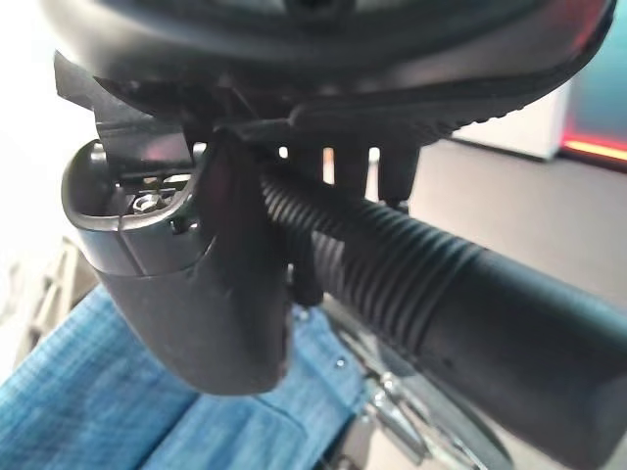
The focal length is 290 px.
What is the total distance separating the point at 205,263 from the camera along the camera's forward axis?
0.07 m

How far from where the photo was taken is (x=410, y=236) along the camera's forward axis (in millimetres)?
69

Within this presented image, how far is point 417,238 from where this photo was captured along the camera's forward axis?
0.07 meters

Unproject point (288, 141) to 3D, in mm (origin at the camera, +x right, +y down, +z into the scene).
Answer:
(-7, -31, 89)

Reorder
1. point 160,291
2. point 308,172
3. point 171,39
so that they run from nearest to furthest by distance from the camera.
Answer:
point 171,39 < point 160,291 < point 308,172

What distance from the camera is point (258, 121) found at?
0.07 meters

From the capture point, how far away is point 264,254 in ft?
0.27

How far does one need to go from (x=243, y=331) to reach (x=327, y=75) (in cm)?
6.5

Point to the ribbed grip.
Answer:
(441, 284)

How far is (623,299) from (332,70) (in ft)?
3.01

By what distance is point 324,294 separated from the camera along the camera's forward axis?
0.285ft

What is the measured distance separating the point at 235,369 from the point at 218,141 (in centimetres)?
6.6

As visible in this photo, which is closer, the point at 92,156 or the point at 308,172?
the point at 92,156

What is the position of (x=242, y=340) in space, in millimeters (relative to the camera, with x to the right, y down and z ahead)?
(-20, 27, 84)

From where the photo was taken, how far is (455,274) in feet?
0.20

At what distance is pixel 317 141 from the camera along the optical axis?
0.290 ft

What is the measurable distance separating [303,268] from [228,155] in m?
0.04

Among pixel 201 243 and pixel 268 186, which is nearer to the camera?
pixel 201 243
